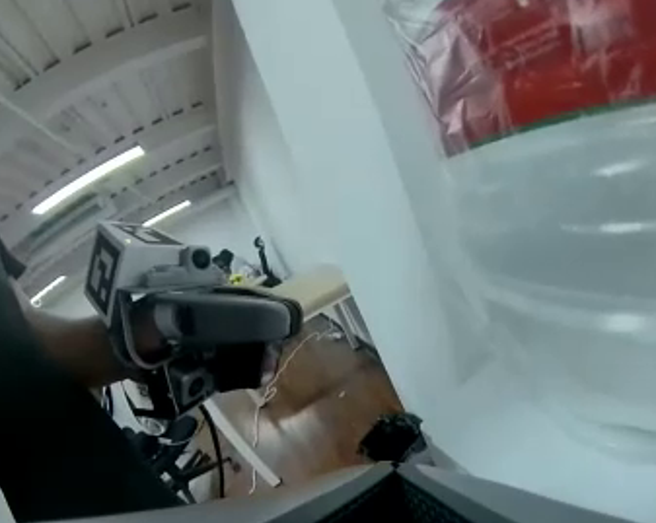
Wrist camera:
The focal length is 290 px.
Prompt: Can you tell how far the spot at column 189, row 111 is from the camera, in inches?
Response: Looks like 147.7 inches.

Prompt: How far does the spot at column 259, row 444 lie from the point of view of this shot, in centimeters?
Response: Depth: 182.6 centimeters.

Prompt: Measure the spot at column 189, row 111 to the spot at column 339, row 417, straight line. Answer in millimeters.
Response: Around 4027 millimeters.

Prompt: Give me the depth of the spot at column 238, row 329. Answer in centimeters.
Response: About 19.9 centimeters.

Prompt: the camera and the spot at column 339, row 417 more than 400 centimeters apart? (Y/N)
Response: N

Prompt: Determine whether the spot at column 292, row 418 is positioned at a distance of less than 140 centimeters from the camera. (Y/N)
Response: N

